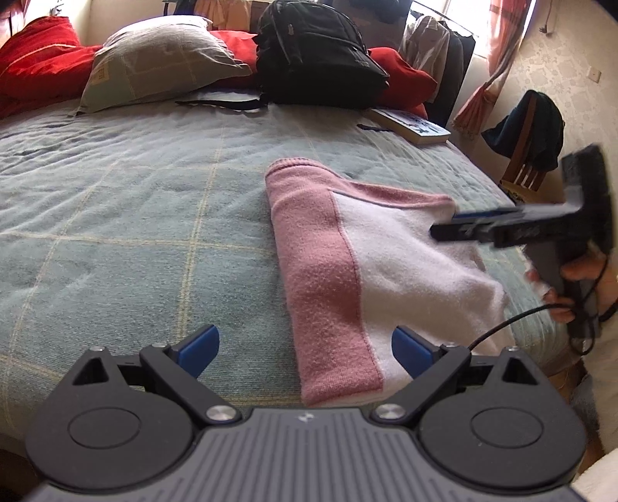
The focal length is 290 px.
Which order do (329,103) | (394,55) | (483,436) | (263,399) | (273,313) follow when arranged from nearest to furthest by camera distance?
(483,436) < (263,399) < (273,313) < (329,103) < (394,55)

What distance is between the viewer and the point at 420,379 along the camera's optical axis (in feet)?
0.24

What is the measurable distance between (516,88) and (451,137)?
0.73m

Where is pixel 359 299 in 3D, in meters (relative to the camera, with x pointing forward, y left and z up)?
(0.207, -0.039, -0.028)

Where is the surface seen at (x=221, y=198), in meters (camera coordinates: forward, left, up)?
(0.322, 0.099, 0.072)

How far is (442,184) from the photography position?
0.52m

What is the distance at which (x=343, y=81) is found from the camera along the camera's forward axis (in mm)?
616

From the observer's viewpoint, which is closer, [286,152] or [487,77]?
[286,152]

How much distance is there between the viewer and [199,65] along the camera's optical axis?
1.814 ft

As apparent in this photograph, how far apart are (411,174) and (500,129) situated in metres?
0.99

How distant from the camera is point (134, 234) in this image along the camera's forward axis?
25.5 centimetres

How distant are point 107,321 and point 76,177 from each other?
10.21 inches

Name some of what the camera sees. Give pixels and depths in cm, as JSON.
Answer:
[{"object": "grey pillow", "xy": [162, 62], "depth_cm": 51.7}, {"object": "book", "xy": [413, 126], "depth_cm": 73.9}, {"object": "black backpack", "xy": [317, 54], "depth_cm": 55.8}, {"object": "green checked bedspread", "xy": [135, 216], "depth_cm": 27.3}]

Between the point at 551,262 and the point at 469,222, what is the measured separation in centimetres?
9.0

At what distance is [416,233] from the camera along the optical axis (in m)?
0.30

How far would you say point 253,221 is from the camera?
30.8cm

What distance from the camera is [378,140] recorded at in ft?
1.97

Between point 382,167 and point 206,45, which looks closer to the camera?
point 382,167
